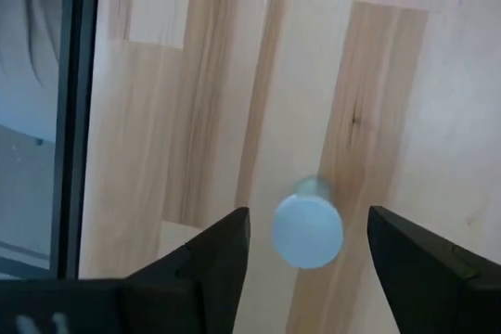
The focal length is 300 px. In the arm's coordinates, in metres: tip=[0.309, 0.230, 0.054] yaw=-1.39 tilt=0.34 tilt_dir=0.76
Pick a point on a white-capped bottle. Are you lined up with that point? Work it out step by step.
White-capped bottle: at (307, 231)
Where the gripper would land: (311, 219)
Offset right in the picture ~ -0.001 m
Offset up in the picture ~ -0.004 m
Picture right, in the arm's axes = (cos(yaw), sin(yaw)) = (cos(-1.39), sin(-1.39)) = (0.180, -0.984)
Picture up, in the arm's axes = (-sin(yaw), cos(yaw)) = (0.984, 0.180)
Move = offset right * picture right + offset up * picture up = -0.001 * (0.180, -0.984) + (-0.004) * (0.984, 0.180) = (-0.004, 0.000) m
Goal = tip + move = (0.309, 0.230) + (-0.004, 0.000) = (0.305, 0.230) m
Length of the move = sqrt((-0.004)**2 + 0.000**2) = 0.004 m
Lined up (within 0.02 m)? 0.004 < 0.02, so yes
